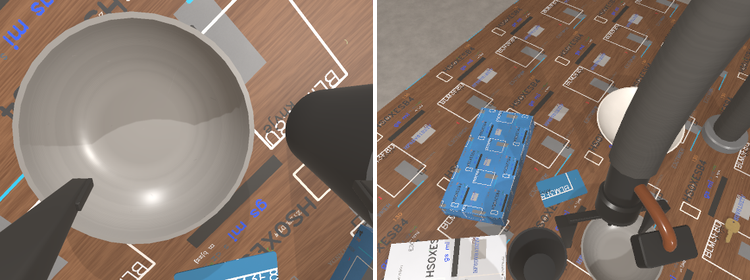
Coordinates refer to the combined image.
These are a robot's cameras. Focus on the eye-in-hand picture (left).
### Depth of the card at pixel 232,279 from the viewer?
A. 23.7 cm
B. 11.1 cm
A

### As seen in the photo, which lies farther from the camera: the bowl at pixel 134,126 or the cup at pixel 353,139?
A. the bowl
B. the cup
A

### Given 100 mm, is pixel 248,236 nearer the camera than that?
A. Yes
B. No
B

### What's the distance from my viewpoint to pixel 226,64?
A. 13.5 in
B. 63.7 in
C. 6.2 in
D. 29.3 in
C

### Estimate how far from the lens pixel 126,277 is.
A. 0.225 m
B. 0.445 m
A

